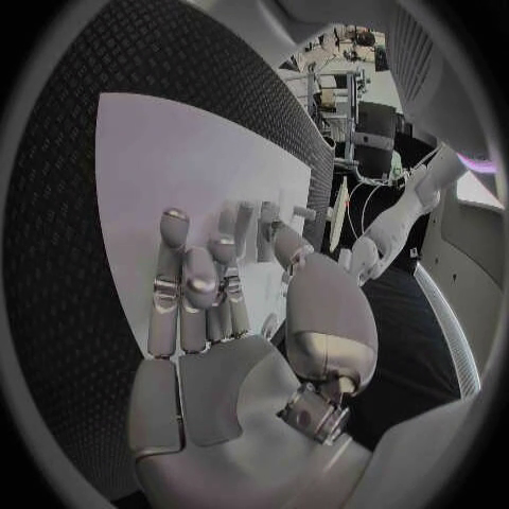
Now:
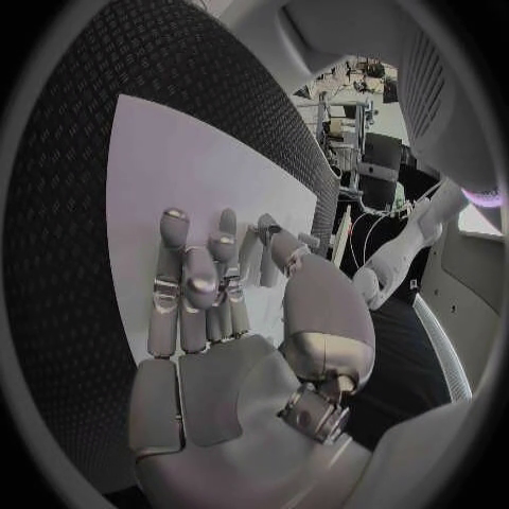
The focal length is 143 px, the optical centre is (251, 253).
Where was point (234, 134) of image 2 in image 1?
[219, 112]
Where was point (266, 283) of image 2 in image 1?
[265, 261]
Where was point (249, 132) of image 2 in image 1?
[234, 108]
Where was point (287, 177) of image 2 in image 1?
[279, 152]
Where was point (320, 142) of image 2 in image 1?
[312, 115]
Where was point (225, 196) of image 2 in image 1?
[216, 178]
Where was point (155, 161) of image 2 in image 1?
[140, 154]
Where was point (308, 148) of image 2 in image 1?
[300, 123]
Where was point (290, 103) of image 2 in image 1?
[278, 78]
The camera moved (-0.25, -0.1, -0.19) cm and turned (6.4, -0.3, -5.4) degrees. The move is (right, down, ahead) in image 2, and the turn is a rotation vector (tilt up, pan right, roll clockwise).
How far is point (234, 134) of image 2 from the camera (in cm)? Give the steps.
Match in image 1: (219, 112)
Lens distortion: too large to triangulate
Estimated depth ≈ 12.1 cm
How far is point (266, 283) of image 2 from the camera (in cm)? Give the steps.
Match in image 1: (265, 261)
Lens distortion: too large to triangulate
Estimated depth ≈ 17.3 cm
